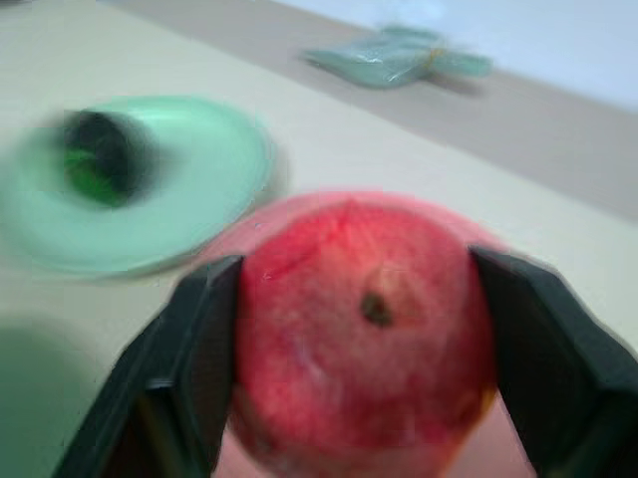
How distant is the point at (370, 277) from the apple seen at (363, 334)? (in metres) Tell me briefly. About 0.013m.
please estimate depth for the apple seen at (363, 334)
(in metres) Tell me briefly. Depth: 0.078m.
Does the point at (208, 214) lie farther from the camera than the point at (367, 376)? yes
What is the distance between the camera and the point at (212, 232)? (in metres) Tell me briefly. 0.255m or so.
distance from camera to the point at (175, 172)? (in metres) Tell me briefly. It's roughly 0.307m from the lens.
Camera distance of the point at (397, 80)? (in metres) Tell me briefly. The camera is 0.438m from the point at (397, 80).
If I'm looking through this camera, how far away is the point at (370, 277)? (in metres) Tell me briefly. Maybe 0.085m.
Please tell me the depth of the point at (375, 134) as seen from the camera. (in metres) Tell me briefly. Depth: 0.359m.
